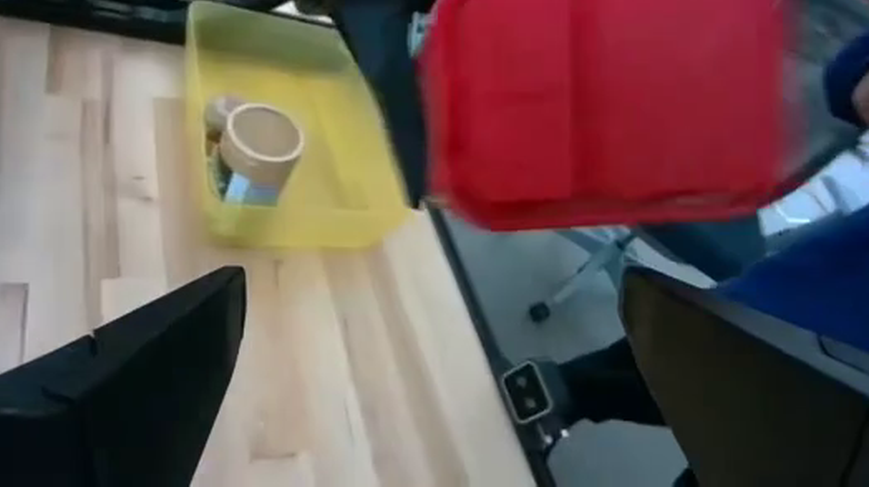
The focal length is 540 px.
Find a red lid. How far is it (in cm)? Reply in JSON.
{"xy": [604, 72], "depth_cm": 9.3}
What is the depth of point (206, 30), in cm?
55.4
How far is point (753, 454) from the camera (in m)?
0.074
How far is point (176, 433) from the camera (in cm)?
7.9
